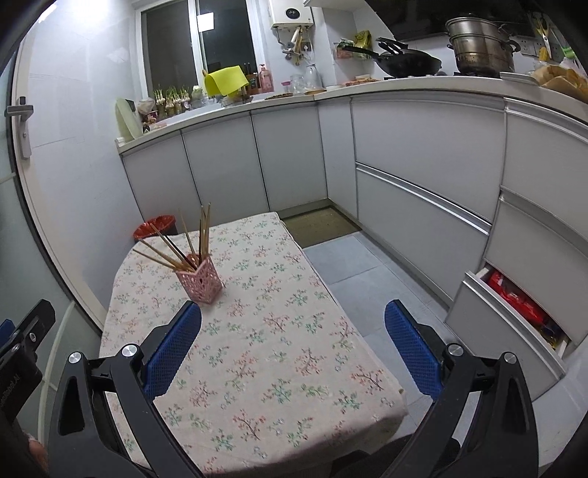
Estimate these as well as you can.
the spot at (149, 302) further than 40 inches from cam
Answer yes or no.
no
Range to the spot at (309, 214)? (Unit: inches) No need to be exact.
Around 61 inches.
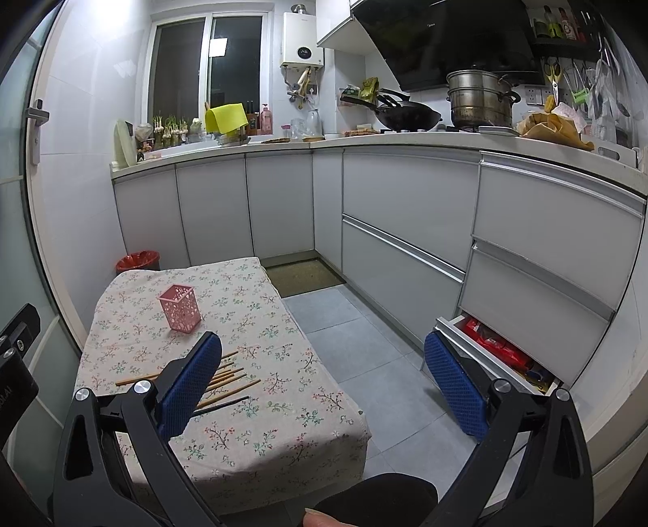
the spot at (533, 225) further than 25 inches from cam
Answer yes or no.
no
Range to the spot at (330, 258)? (Unit: inches) No need to be exact.
Around 58 inches.
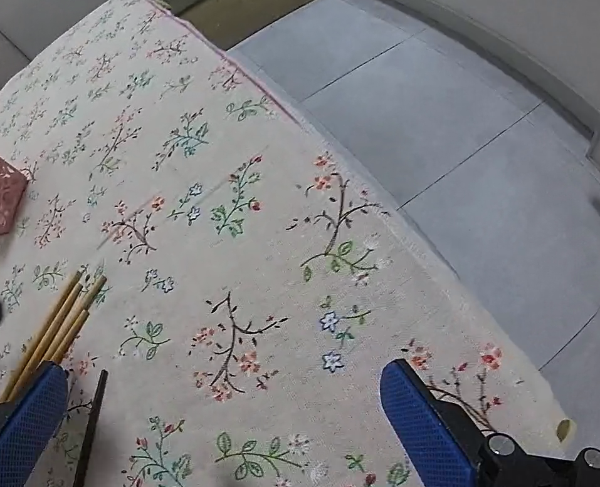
the spot at (362, 481) further than 2.2 inches from cam
Answer yes or no.
yes
Range to the spot at (358, 476)? (Unit: inches) No need to be exact.
Around 6 inches.
